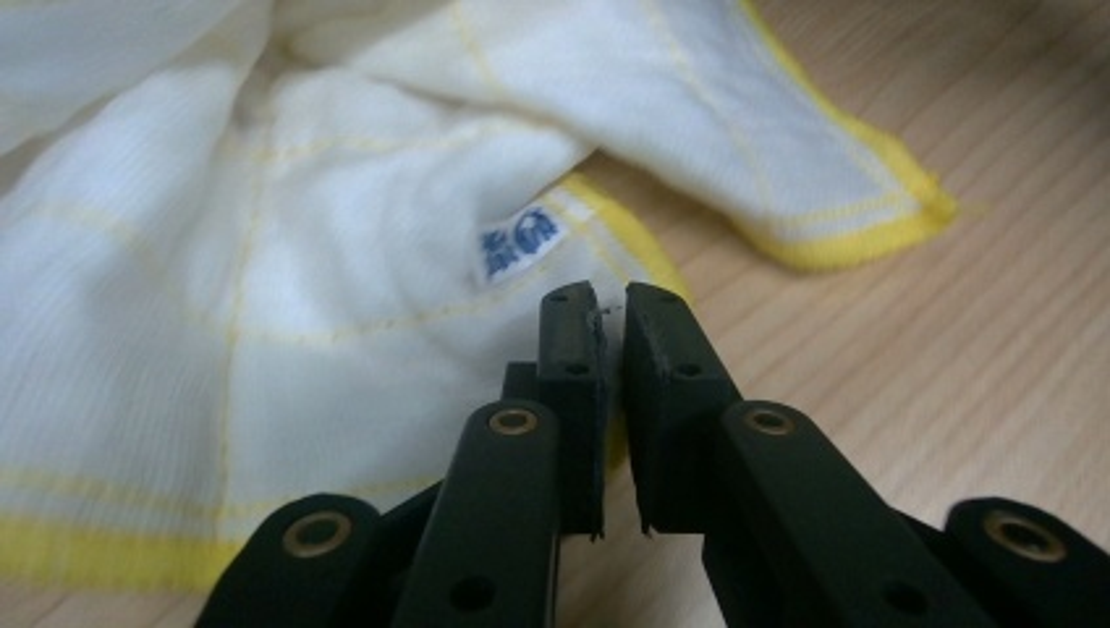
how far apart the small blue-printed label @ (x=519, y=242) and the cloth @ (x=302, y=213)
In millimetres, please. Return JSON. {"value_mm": 42}
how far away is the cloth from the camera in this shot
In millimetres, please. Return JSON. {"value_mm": 107}
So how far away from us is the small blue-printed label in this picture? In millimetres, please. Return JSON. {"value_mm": 104}
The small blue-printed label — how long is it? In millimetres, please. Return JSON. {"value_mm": 16}
